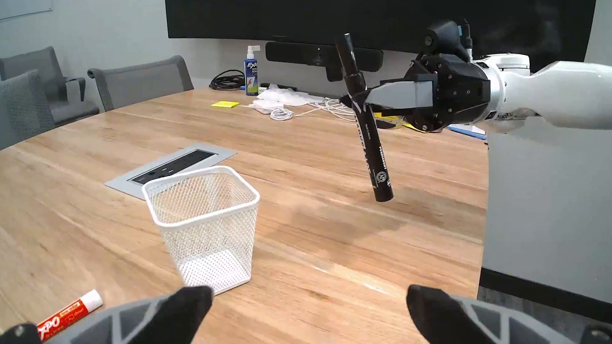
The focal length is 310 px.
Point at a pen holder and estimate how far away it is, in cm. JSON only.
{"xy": [215, 199], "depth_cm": 35.6}
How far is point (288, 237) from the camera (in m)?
0.420
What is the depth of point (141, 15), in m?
1.476
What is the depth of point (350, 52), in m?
0.261
